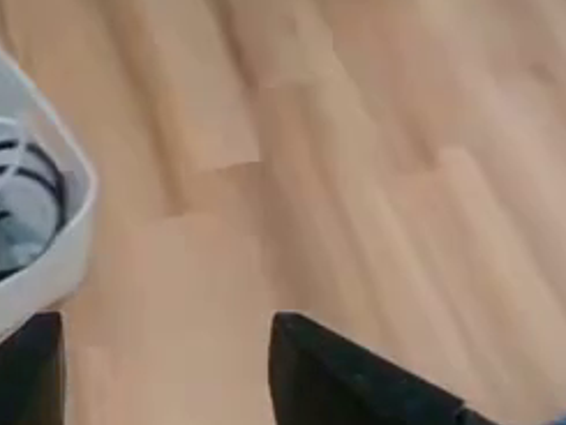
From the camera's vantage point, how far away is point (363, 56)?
0.51 meters

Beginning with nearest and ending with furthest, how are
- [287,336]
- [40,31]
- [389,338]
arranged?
[287,336]
[389,338]
[40,31]

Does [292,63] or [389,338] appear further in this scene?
[292,63]

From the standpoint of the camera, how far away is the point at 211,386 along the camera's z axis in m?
0.38

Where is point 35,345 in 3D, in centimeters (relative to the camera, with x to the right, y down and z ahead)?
(-3.0, 1.6, 8.7)

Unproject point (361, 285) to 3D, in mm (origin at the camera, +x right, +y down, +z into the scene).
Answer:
(40, 40, 427)

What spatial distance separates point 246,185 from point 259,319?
84 millimetres

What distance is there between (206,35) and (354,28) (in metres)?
0.10

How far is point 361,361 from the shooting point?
9.1 cm

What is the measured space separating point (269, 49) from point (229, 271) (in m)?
0.17

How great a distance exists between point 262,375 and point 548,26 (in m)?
0.32

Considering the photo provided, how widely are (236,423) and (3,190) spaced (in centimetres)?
16.7

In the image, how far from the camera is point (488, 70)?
20.49 inches

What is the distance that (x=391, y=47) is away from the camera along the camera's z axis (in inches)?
20.44

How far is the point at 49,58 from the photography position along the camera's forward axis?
0.47 meters

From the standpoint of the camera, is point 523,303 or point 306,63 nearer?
point 523,303

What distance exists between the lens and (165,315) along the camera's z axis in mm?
398

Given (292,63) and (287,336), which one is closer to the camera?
(287,336)

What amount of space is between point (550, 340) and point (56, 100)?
1.025 feet

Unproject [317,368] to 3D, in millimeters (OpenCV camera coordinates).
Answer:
(3, 18, 89)

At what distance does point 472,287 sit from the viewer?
1.436 ft

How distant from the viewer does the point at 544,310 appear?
43.8 cm

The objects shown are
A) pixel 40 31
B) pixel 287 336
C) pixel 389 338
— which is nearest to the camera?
pixel 287 336
